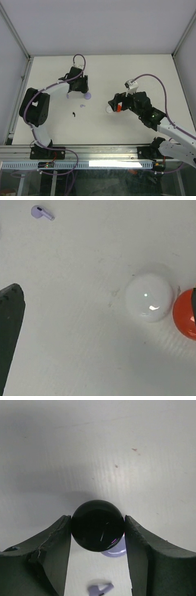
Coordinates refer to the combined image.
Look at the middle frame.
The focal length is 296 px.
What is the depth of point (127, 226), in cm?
34.0
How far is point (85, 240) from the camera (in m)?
0.35
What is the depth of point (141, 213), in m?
0.34
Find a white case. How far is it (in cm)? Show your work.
Position in the image: (149, 298)
Opposite edges: (126, 289), (172, 304)
Size in the image = sqrt((172 - 126)^2 + (304 - 289)^2) = 48 px
True size ≈ 5.0 cm
Depth = focal length * true size / size in the image = 296 * 5.0 / 48 = 30.8 cm
